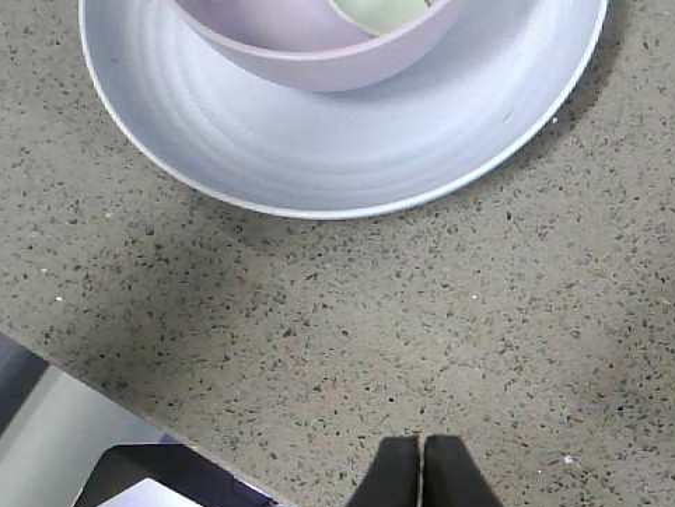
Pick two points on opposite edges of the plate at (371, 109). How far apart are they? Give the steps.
True span: about 17.4 cm
Opposite edges: (108, 109), (556, 109)
Apparent span = 556 - 108 = 448 px
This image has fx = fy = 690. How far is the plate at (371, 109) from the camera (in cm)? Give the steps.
Distance from the camera = focal length * true span / apparent span = 690 * 17.4 / 448 = 26.8 cm
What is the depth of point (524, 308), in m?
0.271
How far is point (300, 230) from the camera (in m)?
0.287
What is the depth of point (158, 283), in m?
0.284
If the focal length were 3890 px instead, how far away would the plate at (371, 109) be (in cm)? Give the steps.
Distance from the camera = focal length * true span / apparent span = 3890 * 17.4 / 448 = 151.1 cm
